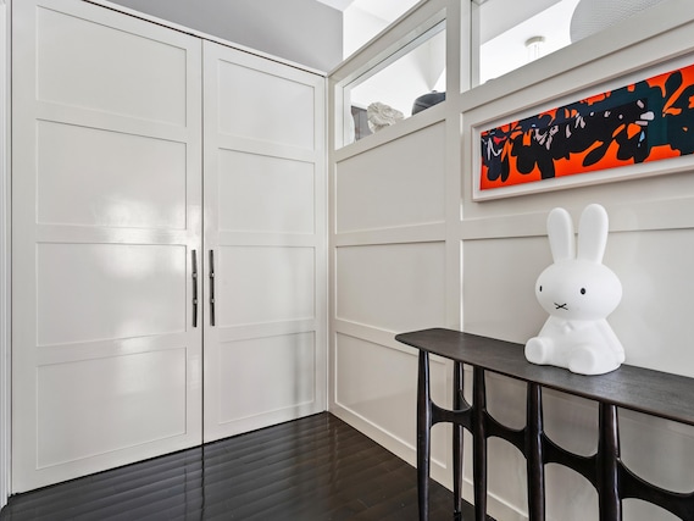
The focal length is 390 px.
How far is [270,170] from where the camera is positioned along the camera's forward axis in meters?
2.54

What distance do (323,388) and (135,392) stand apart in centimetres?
120

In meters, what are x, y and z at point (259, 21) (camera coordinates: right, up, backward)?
(-0.62, 1.68, -2.72)

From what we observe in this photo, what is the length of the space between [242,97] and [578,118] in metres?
1.90

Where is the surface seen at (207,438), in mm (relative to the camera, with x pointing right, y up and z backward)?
(-831, -1064, -2314)

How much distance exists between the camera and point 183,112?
2.23 meters

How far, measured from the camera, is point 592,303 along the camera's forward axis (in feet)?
3.73

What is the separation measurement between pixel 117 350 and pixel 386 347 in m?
1.46

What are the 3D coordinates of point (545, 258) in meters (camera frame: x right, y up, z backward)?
(0.74, 0.01, -1.44)

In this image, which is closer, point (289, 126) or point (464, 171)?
point (464, 171)

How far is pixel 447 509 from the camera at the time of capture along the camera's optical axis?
5.57 feet

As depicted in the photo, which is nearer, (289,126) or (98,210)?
(98,210)

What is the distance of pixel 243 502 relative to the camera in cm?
177

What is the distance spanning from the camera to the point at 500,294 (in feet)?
5.26

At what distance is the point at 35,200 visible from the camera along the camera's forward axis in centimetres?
187

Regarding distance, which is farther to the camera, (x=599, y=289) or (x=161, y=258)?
(x=161, y=258)

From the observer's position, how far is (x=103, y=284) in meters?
2.02

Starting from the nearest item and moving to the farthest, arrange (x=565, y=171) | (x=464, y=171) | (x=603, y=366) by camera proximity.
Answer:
(x=603, y=366)
(x=565, y=171)
(x=464, y=171)

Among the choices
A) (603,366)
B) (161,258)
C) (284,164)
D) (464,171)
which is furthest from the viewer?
(284,164)

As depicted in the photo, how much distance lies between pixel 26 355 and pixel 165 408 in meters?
0.72

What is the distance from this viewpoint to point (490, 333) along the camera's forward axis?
165cm

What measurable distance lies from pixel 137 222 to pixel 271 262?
0.81m

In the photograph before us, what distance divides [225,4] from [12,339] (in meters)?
2.34
